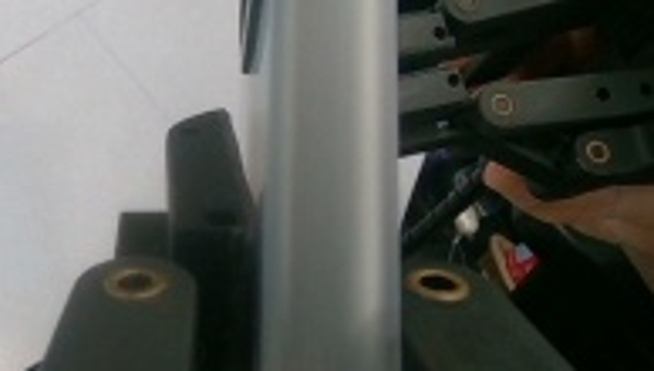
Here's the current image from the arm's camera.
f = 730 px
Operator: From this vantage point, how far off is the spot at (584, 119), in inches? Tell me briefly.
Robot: The spot at (584, 119) lies at roughly 6.6 inches from the camera.
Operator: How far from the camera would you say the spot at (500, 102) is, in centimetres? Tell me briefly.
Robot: The camera sees the spot at (500, 102) at a depth of 16.6 centimetres.
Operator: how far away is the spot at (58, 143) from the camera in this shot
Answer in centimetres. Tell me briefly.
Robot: The spot at (58, 143) appears at a camera distance of 26.2 centimetres.
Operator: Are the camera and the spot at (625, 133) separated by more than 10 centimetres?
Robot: Yes.
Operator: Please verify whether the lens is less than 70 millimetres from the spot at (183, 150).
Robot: No.
